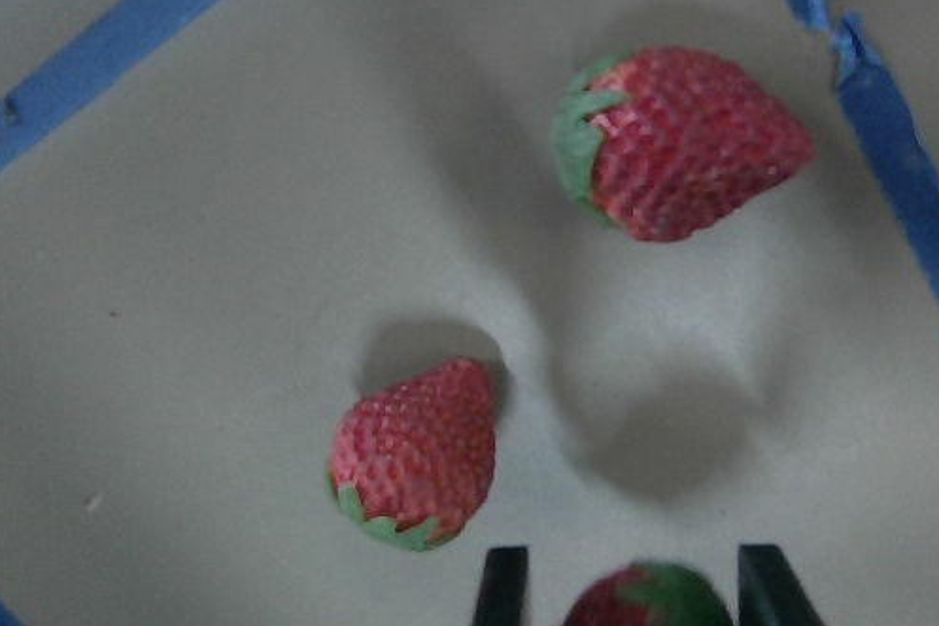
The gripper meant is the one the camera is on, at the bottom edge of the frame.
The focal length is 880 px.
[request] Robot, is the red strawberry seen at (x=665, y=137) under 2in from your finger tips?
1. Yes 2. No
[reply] 2. No
